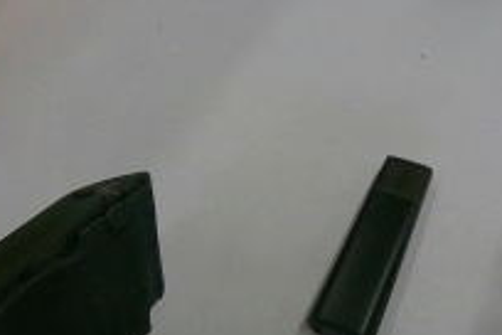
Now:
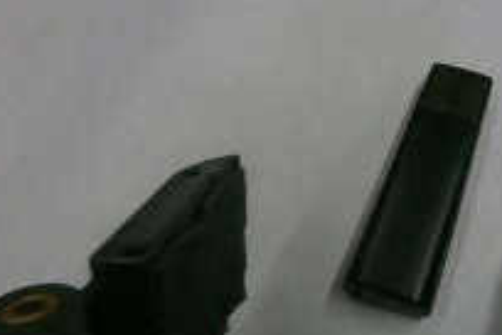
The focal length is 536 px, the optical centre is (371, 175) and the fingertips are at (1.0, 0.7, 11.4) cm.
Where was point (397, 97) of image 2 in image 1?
[360, 181]
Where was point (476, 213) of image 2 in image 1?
[415, 271]
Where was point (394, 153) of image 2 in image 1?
[353, 223]
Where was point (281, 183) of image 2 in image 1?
[268, 244]
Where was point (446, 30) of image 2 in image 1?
[401, 130]
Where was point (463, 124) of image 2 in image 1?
[407, 203]
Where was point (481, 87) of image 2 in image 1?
[423, 175]
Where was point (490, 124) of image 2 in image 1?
[430, 204]
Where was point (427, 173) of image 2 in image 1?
[377, 240]
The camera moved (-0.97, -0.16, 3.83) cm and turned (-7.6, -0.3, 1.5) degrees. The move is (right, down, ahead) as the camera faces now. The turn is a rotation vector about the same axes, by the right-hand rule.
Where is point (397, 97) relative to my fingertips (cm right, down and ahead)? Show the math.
In image 1: (360, 181)
Lens distortion: small
With the camera's turn undone = (360, 181) rotated by (7.6, 0.3, -1.5) degrees = (362, 110)
Parallax in x = 362 − 397 = -35 px
Pixels from centre = 362 − 371 = -9 px
Depth = (focal length × move right − pixels from centre × move ahead) ÷ parallax = (536 × (-0.97) − (-9) × 3.83) ÷ (-35) = (-519.92 − (-34.47)) ÷ (-35) = -485.45 ÷ (-35) = 13.9 cm
Right of the camera = (x − centre x) × depth ÷ focal length = (397 − 371) × 13.9 ÷ 536 = 0.7 cm
Down from the camera = (y − centre y) × depth ÷ focal length = (97 − 175) × 13.9 ÷ 536 = -2.0 cm
From the fingertips = (right, down, depth) − fingertips = (0.7, -2.0, 13.9) − (1.0, 0.7, 11.4) = (-0.3, -2.7, 2.5) cm
Between the fingers? no
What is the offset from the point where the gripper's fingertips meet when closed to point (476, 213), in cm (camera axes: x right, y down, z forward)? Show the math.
In image 1: (415, 271)
Lens distortion: small
With the camera's turn undone = (415, 271) rotated by (7.6, 0.3, -1.5) degrees = (419, 198)
Parallax in x = 419 − 476 = -57 px
Pixels from centre = 419 − 371 = 48 px
Depth = (focal length × move right − pixels from centre × move ahead) ÷ parallax = (536 × (-0.97) − 48 × 3.83) ÷ (-57) = (-519.92 − 183.84) ÷ (-57) = -703.76 ÷ (-57) = 12.3 cm
Right of the camera = (x − centre x) × depth ÷ focal length = (476 − 371) × 12.3 ÷ 536 = 2.4 cm
Down from the camera = (y − centre y) × depth ÷ focal length = (213 − 175) × 12.3 ÷ 536 = 0.9 cm
From the fingertips = (right, down, depth) − fingertips = (2.4, 0.9, 12.3) − (1.0, 0.7, 11.4) = (1.4, 0.2, 0.9) cm
Between the fingers? maybe
